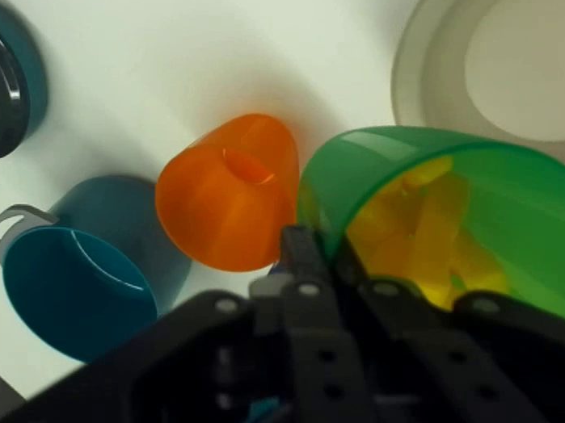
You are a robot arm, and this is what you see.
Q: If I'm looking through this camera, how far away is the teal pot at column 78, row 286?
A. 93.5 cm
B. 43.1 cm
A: B
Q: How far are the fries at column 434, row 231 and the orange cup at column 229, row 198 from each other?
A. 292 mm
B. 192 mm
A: B
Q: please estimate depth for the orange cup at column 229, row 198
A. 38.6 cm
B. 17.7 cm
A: A
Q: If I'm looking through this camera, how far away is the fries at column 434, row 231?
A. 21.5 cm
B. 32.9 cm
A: A
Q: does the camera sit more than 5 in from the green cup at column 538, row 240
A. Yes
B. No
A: A
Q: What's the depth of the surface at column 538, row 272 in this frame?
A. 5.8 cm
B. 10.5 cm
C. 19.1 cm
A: C
